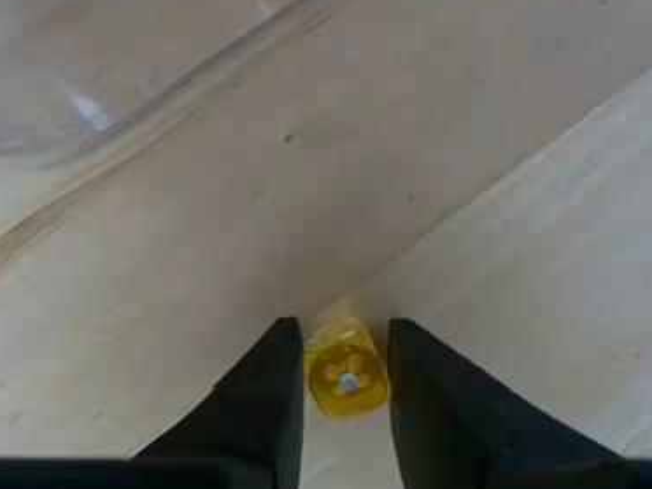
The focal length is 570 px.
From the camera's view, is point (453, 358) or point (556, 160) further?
point (556, 160)

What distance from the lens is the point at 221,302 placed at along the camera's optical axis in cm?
11.1

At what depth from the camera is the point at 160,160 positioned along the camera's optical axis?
0.359ft

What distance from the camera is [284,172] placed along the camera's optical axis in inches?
4.35

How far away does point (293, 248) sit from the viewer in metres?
0.111

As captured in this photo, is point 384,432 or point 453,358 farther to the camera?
point 384,432

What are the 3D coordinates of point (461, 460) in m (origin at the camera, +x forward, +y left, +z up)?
(0.066, -0.015, -0.025)

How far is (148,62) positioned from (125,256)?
39mm

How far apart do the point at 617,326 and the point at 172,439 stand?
9.0cm

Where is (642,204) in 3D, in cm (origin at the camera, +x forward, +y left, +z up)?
(11.3, -6.0, 0.8)

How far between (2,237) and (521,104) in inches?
4.15

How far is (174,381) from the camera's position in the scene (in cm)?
11.2

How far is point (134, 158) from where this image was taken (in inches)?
4.31

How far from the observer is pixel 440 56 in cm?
11.0

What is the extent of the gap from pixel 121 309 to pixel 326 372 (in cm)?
4.3

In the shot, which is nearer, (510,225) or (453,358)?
(453,358)

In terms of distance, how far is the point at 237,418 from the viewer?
0.219 ft

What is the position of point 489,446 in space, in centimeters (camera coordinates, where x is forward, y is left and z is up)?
(6.3, -1.8, -2.2)

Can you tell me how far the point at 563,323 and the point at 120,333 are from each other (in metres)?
0.087

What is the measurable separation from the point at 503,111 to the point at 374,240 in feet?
0.115

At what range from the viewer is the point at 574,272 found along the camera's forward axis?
0.113 metres
